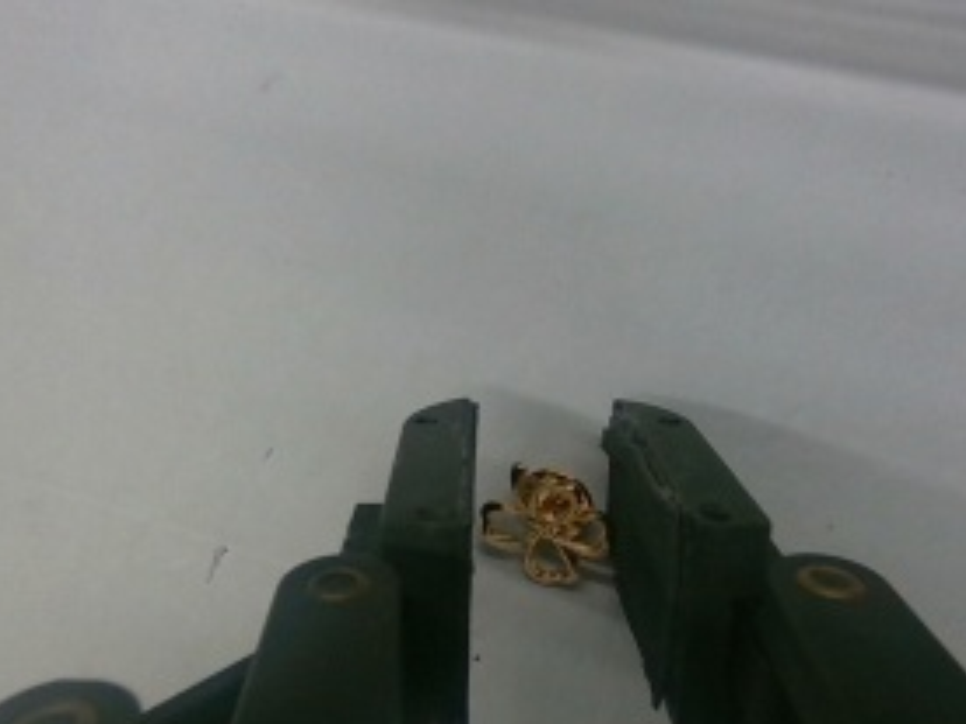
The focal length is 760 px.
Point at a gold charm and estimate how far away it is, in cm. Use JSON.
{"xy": [544, 522], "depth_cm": 10.8}
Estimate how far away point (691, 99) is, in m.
0.121
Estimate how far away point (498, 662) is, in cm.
11.3
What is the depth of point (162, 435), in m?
0.129
